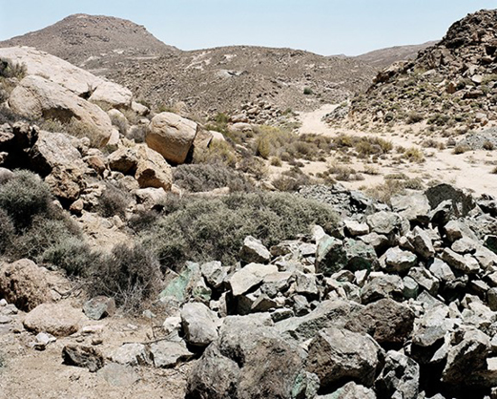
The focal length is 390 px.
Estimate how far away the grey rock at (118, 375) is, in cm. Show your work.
Edge pixels: (97, 371), (138, 380)
Physical span: about 34.3 cm
Span in pixels = sqrt((138 - 97)^2 + (380 - 371)^2) = 42 px
Depth = focal length * physical span / span in pixels = 390 * 34.3 / 42 = 318.5 cm
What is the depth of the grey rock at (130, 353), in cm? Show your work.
Edge pixels: (109, 357), (149, 357)
Physical span: about 35.8 cm
Span in pixels = 149 - 109 = 40 px
Depth = focal length * physical span / span in pixels = 390 * 35.8 / 40 = 349.0 cm
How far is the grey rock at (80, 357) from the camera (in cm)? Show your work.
Edge pixels: (62, 350), (104, 362)
Physical span: about 37.6 cm
Span in pixels = sqrt((104 - 62)^2 + (362 - 350)^2) = 44 px
Depth = focal length * physical span / span in pixels = 390 * 37.6 / 44 = 333.3 cm
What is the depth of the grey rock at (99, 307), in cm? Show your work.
Edge pixels: (82, 307), (115, 307)
Physical span: about 36.1 cm
Span in pixels = 115 - 82 = 33 px
Depth = focal length * physical span / span in pixels = 390 * 36.1 / 33 = 426.6 cm
